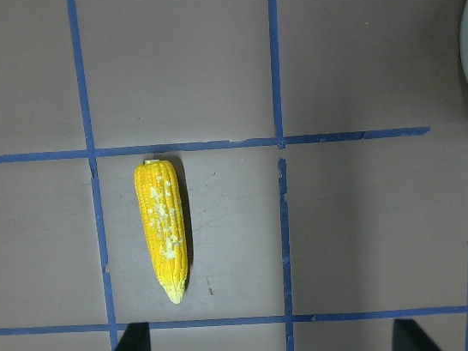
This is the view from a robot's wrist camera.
So how long's the corn @ (155, 181)?

About 18.2 cm.

Planning a pinch grasp on the corn @ (155, 181): how wide is it?

I'd put it at 4.6 cm.

